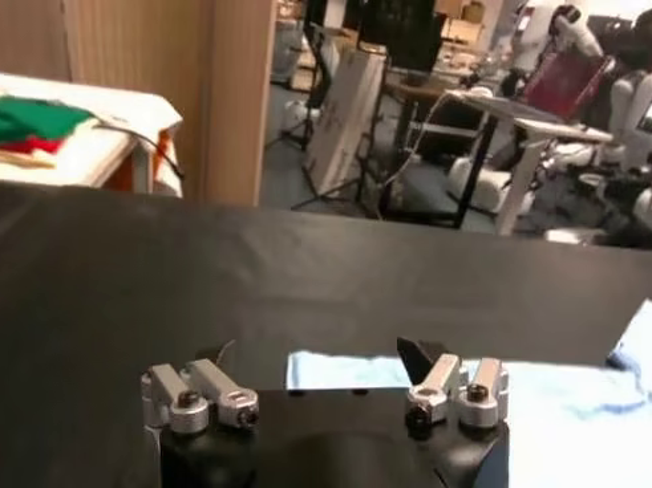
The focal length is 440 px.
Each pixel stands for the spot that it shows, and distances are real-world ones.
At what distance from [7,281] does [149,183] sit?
2.374 ft

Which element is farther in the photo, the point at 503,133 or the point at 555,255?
the point at 503,133

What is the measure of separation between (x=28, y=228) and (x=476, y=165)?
2313mm

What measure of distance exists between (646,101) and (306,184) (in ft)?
5.905

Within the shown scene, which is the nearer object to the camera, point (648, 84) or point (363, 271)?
point (363, 271)

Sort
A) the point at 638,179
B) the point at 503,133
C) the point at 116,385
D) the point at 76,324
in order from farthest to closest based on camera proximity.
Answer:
1. the point at 503,133
2. the point at 638,179
3. the point at 76,324
4. the point at 116,385

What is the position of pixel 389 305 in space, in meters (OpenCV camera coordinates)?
(0.061, 0.059, 0.425)

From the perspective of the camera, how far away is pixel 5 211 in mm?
444

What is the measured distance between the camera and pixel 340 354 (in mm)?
354

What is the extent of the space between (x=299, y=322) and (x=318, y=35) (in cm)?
326.6

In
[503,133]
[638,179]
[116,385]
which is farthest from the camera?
[503,133]

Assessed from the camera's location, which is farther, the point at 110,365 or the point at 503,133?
the point at 503,133

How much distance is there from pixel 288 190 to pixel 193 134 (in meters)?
1.017

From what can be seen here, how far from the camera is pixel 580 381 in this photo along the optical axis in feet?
1.217

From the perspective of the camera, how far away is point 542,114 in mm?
1677

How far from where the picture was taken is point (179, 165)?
1.829m

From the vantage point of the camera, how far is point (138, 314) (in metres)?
0.349

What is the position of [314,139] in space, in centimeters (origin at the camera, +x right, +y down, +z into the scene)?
(-8.9, -73.2, 307.3)

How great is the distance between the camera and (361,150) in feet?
7.549

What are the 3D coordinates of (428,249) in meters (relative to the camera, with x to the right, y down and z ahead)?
(0.123, 0.007, 0.538)

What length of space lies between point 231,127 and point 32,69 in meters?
0.715

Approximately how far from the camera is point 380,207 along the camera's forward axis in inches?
95.34

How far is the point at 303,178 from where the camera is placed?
299.0 centimetres
